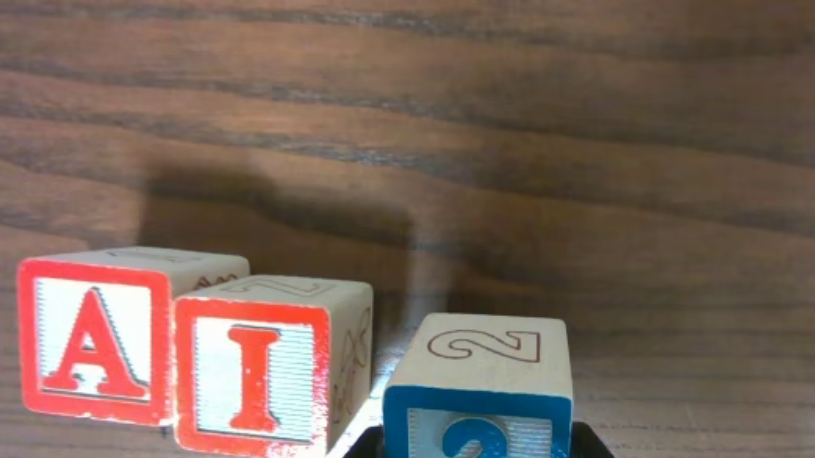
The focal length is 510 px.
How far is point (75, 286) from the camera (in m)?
0.093
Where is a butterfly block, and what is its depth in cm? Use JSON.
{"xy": [272, 329], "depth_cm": 9.1}
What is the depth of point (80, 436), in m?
0.130
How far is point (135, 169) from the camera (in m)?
0.120
